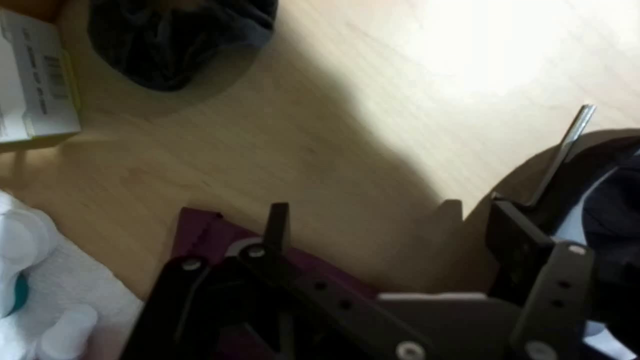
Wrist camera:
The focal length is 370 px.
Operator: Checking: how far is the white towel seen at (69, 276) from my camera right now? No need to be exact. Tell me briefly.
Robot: Approximately 8 inches.
